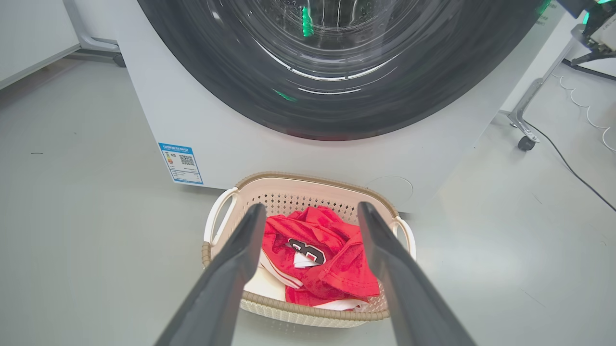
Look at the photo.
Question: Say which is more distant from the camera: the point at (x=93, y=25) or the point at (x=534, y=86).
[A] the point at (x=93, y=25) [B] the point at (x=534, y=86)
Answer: B

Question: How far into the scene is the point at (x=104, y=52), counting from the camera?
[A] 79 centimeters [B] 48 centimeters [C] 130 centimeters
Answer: A

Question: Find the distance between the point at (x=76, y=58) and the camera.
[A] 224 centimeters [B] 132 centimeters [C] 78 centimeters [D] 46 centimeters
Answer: C

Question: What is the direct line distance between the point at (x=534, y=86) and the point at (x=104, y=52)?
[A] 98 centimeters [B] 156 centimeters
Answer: B

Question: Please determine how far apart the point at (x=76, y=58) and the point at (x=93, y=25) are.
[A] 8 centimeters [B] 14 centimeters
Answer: B

